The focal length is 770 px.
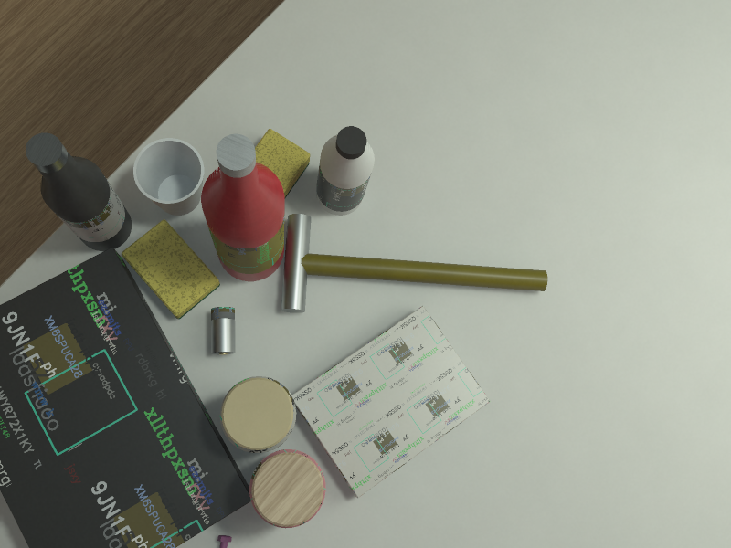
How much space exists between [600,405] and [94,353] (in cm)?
56.4

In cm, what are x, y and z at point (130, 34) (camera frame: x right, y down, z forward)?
(-37.7, -38.5, 123.2)

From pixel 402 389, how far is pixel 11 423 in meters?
0.402

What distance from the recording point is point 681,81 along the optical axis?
0.995 m

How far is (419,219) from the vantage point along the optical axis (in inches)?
36.06

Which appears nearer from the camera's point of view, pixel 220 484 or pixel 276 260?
pixel 220 484

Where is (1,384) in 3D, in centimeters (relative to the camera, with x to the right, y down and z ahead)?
(-36.7, 11.1, 77.4)

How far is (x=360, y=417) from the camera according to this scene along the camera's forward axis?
830 millimetres

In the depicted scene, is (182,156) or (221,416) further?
(182,156)

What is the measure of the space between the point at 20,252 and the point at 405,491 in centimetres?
94.9

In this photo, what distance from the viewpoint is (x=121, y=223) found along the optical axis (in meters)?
0.831

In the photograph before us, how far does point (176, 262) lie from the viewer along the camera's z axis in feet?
2.785

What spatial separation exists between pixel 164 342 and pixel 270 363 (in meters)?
0.123

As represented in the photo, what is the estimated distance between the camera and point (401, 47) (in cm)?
96.4

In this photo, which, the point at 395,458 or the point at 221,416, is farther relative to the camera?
the point at 395,458

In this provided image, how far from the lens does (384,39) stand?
0.963 meters

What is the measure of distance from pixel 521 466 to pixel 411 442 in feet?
0.441

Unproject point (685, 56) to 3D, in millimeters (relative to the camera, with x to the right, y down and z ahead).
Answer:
(419, -285, 1004)

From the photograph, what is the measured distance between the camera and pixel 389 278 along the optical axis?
2.875ft

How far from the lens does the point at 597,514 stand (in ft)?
2.826

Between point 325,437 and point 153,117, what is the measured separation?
36.45 inches
